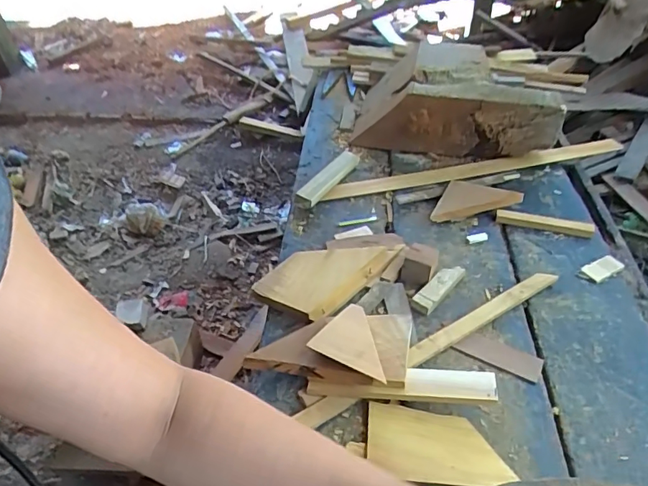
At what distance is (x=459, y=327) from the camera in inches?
31.69

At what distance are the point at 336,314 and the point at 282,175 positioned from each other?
4.663ft

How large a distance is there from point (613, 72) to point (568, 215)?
1235 mm

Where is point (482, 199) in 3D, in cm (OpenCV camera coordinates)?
(32.4, -8.8, 101.5)

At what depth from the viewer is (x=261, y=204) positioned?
2049 mm

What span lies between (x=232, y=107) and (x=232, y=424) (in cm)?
222.1

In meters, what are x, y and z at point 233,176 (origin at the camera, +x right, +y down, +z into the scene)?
(-0.395, -0.292, 2.170)

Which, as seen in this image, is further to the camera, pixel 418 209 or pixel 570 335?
pixel 418 209

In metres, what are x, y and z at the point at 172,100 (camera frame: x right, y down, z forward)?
(-0.779, -0.731, 2.554)

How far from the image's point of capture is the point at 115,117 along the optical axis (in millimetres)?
2496

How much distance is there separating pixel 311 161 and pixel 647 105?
1.36 metres

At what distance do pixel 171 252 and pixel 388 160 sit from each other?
102.3 cm

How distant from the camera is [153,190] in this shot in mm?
2113

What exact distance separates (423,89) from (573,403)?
688mm

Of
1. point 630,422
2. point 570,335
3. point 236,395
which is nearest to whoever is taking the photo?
point 236,395

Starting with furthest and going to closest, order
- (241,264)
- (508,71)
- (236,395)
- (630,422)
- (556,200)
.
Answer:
(241,264) → (508,71) → (556,200) → (630,422) → (236,395)

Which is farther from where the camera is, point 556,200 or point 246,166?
point 246,166

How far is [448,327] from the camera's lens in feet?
2.64

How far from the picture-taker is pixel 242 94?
2.55 m

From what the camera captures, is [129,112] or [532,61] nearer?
[532,61]

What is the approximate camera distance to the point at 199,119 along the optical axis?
2.34 metres

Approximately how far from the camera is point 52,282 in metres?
0.23

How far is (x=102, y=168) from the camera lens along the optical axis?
2.27 m
